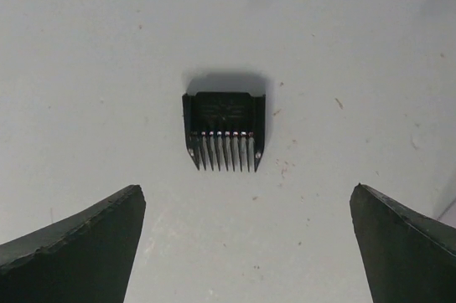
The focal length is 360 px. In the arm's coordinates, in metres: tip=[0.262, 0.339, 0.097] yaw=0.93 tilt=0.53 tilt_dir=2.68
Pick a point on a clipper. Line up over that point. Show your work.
Clipper: at (224, 115)
Going straight down, the gripper lands at: (261, 134)
Offset right in the image ≈ -0.022 m
Offset up in the image ≈ 0.014 m
Image right, in the arm's axes = (cos(yaw), sin(yaw)) = (cos(0.93), sin(0.93)) = (0.598, 0.802)
Image up, in the arm's axes = (-sin(yaw), cos(yaw)) = (-0.802, 0.598)
Move = offset right × image right + offset up × image up = -0.022 × (0.598, 0.802) + 0.014 × (-0.802, 0.598) = (-0.024, -0.009) m
New position = tip + move = (0.262, 0.339) + (-0.024, -0.009) = (0.238, 0.330) m
Length of the move = √((-0.024)² + (-0.009)²) = 0.026 m
Already lined up (within 0.02 m)? 0.026 ≥ 0.02, so no
